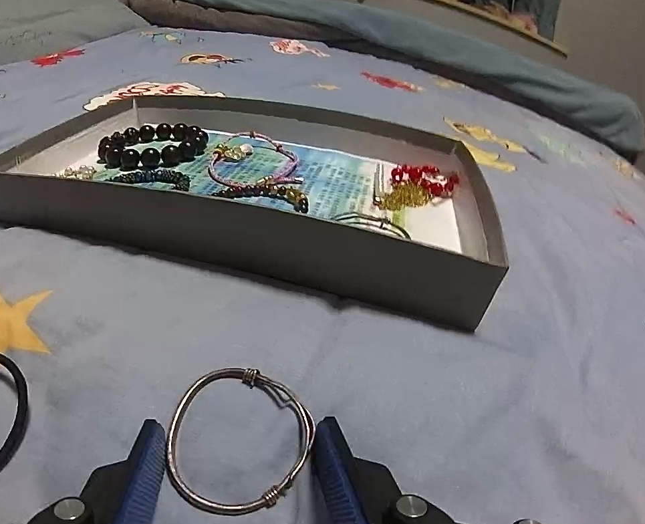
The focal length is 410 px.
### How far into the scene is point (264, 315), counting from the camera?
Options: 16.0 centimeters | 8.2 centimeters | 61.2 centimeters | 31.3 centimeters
16.0 centimeters

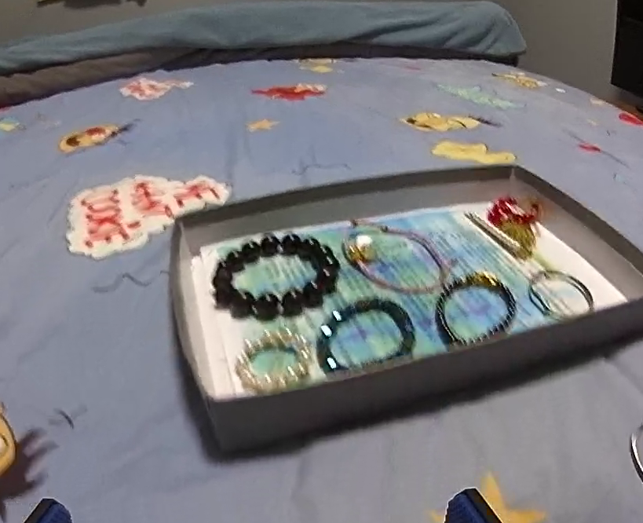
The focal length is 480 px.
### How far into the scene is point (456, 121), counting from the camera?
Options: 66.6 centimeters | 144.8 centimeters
66.6 centimeters

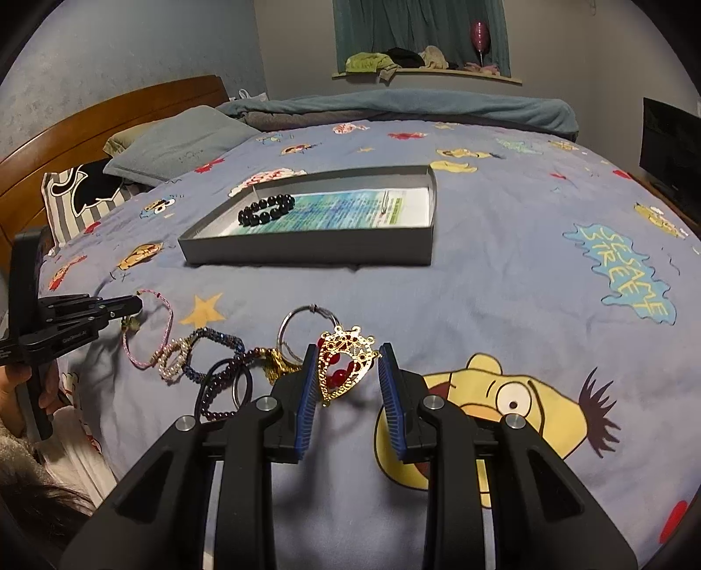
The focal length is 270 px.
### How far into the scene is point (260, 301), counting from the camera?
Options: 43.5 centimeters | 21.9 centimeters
21.9 centimeters

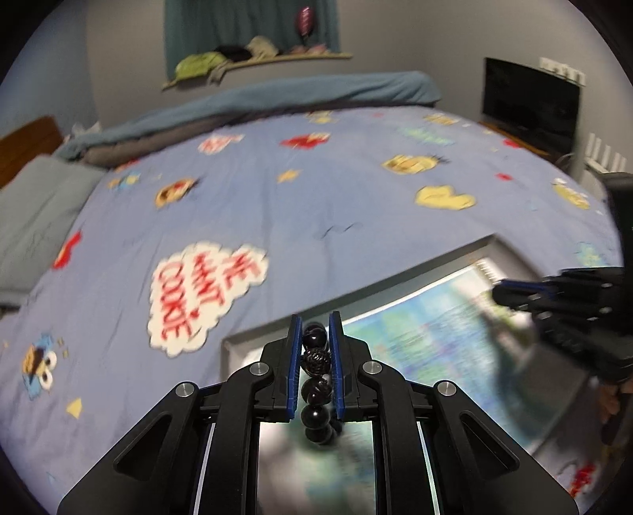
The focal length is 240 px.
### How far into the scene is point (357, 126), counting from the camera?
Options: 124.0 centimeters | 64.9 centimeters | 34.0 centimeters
64.9 centimeters

